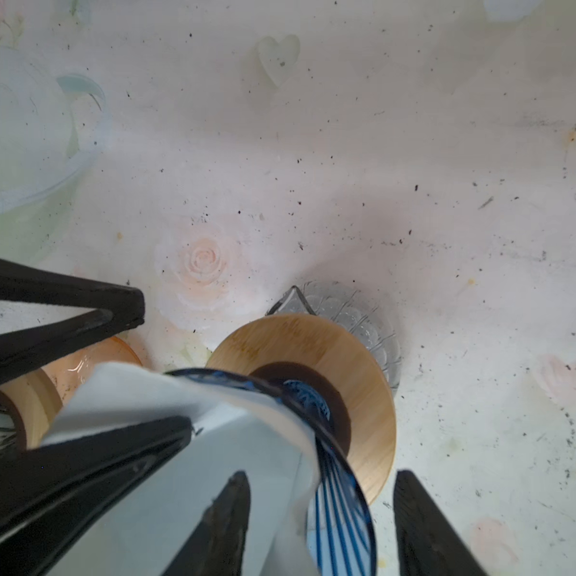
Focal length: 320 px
Your fingertips get to the blue dripper @ (342,529) if you move the hand 0.3 inches to the right, 0.5 inches down and 0.1 inches back.
